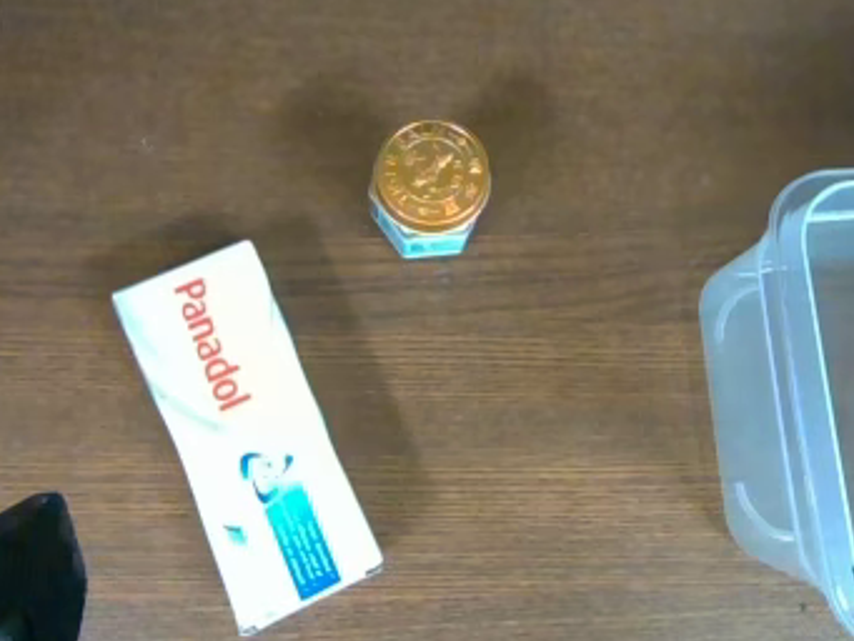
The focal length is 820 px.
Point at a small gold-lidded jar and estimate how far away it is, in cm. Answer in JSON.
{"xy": [432, 171], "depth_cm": 27.5}
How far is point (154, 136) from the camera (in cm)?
32.2
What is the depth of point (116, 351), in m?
0.30
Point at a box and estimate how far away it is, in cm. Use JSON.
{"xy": [204, 319], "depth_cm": 27.7}
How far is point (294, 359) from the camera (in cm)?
27.8
